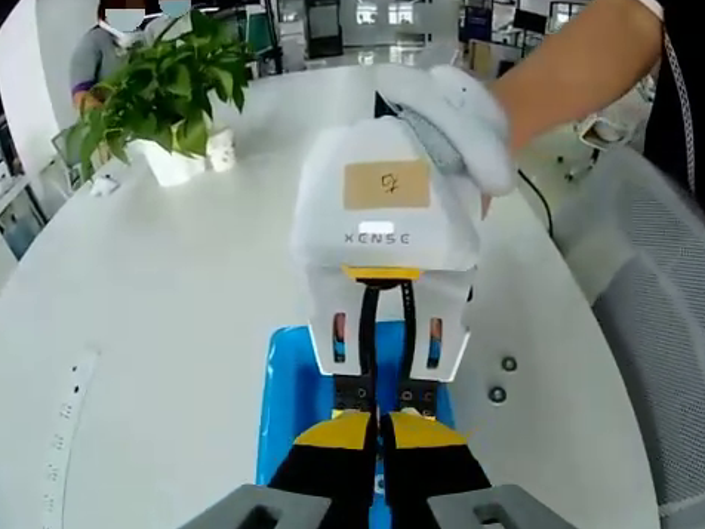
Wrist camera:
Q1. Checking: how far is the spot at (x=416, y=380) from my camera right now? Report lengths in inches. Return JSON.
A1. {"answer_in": 6}

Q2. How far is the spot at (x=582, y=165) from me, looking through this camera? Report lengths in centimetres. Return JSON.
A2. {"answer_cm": 199}

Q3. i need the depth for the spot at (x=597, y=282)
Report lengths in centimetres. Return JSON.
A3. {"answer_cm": 30}

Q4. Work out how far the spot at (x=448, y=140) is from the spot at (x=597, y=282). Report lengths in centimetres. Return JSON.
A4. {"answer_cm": 34}

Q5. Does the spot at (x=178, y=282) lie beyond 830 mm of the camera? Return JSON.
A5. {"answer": false}

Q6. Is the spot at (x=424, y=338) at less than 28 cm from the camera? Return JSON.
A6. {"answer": true}

